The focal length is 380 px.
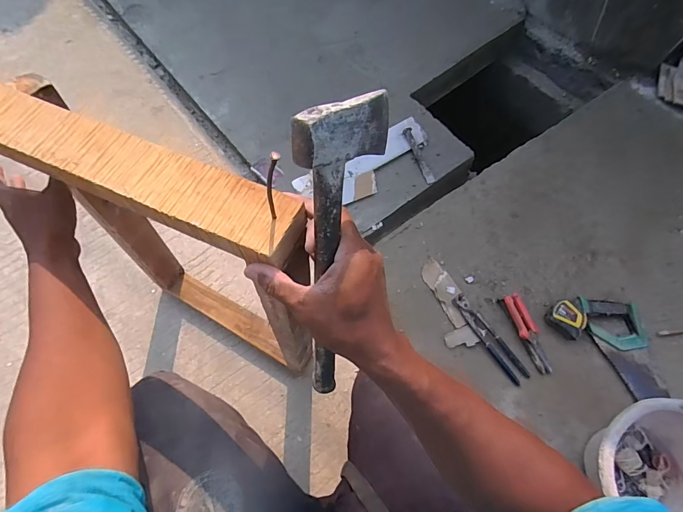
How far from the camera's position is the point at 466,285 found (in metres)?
0.901

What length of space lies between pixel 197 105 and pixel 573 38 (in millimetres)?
1184

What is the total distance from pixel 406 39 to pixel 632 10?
2.085 feet

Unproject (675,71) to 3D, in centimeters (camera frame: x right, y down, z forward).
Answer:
(95.7, -52.7, 109.0)

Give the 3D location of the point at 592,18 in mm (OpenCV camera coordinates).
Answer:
(764, -721, 1157)

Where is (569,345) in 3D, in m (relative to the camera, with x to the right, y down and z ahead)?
(0.496, 0.196, 0.827)

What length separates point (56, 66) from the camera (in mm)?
1156

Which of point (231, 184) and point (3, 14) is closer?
point (231, 184)

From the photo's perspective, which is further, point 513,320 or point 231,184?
point 513,320

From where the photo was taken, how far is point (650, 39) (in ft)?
3.564

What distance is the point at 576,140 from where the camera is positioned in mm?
1143

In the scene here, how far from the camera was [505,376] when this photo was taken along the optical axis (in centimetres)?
81.3

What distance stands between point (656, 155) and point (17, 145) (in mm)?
1349

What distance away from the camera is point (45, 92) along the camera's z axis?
1.437 feet

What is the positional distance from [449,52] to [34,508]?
135.4 cm

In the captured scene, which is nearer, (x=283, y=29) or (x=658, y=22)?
(x=658, y=22)

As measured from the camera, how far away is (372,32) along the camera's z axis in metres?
1.279

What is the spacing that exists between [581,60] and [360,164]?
0.809m

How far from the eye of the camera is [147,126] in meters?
1.072

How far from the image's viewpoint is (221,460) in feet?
1.471

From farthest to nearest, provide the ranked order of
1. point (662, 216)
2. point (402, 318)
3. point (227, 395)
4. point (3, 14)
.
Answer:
1. point (3, 14)
2. point (662, 216)
3. point (402, 318)
4. point (227, 395)

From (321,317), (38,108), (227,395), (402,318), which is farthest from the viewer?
(402,318)

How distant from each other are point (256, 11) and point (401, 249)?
1.030m
